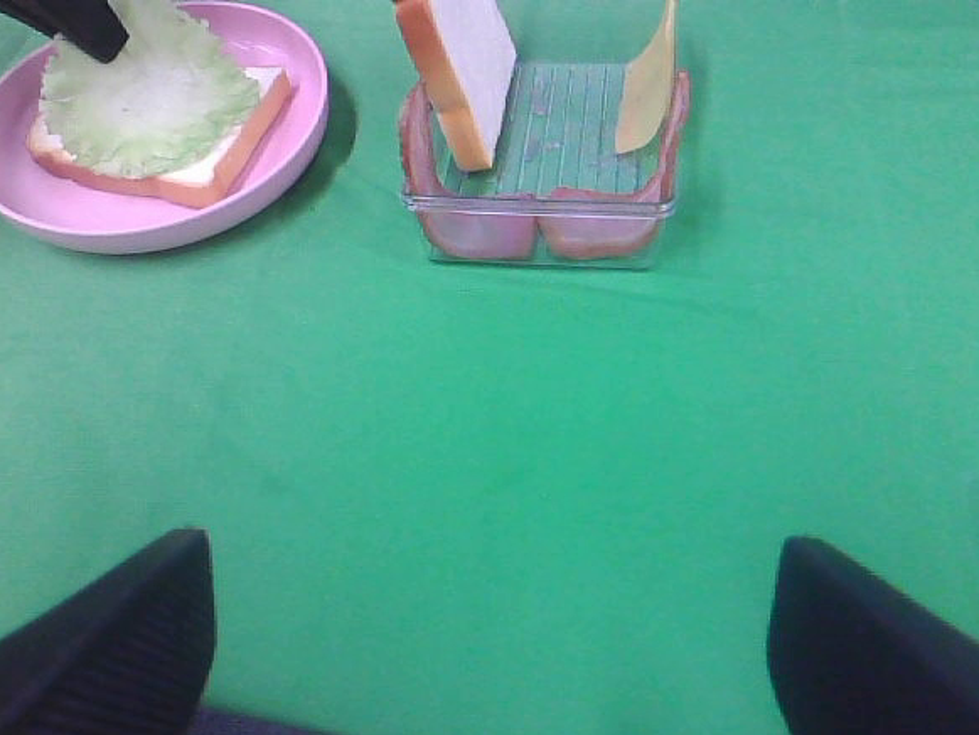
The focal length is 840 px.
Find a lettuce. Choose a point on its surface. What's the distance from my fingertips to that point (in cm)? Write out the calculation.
Where the fingertips would meet: pixel (499, 593), depth ~ 12.0 cm
Lettuce: pixel (147, 113), depth ~ 47.8 cm
Ahead = object depth - fingertip depth = 47.8 - 12.0 = 35.8 cm
Right of the fingertips ~ -19.7 cm
Down from the fingertips ~ -17.8 cm
Total distance = sqrt(ahead**2 + right**2 + down**2) = sqrt(35.8**2 + (-19.7)**2 + (-17.8)**2) = 44.6 cm
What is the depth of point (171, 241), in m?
0.444
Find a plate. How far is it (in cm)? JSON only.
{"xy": [68, 214], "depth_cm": 47.4}
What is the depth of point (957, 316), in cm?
39.7
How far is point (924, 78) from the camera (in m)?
0.496
